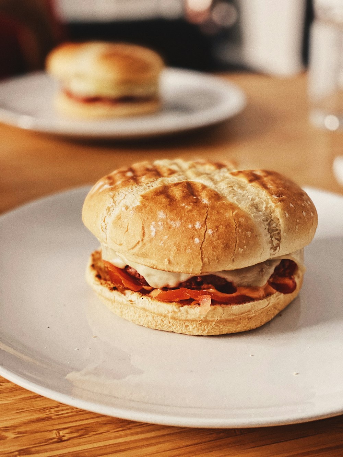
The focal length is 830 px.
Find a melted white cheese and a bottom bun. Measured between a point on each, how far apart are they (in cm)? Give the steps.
Melted white cheese: at (231, 276), depth ≈ 38.5 cm
Bottom bun: at (185, 313), depth ≈ 37.9 cm
Offset in the image plane ≈ 2.7 cm
Depth offset = 38.5 - 37.9 = 0.6 cm
Total distance = √(offset in the image plane² + depth offset²) = √(2.7² + 0.6²) = 2.8 cm
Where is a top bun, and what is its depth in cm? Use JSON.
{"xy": [199, 216], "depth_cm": 37.5}
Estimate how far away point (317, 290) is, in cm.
42.0
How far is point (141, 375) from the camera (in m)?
0.35
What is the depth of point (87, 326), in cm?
38.9
